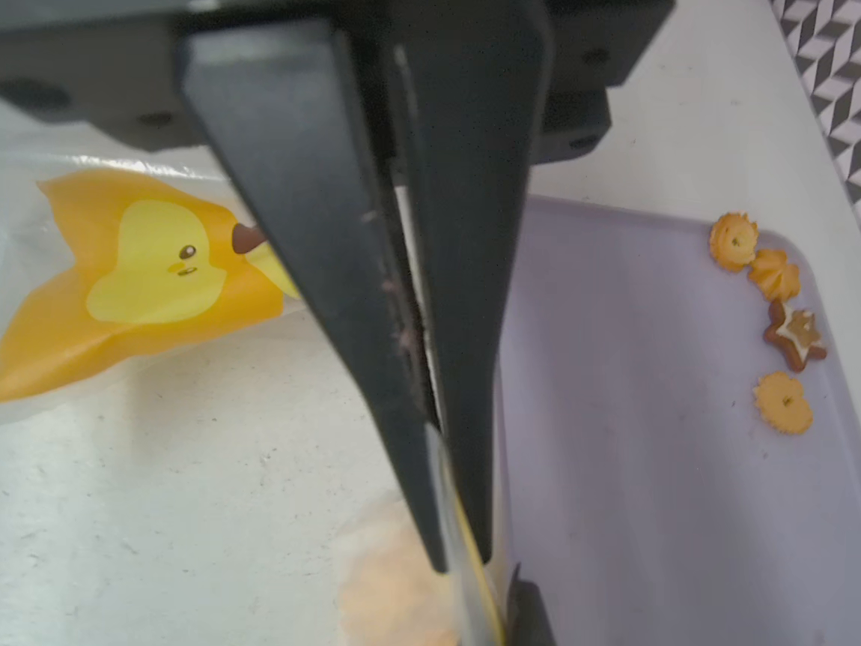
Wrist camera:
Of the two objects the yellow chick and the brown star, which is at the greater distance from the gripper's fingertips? the brown star
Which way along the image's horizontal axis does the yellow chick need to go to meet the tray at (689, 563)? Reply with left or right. right
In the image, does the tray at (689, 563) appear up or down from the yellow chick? down
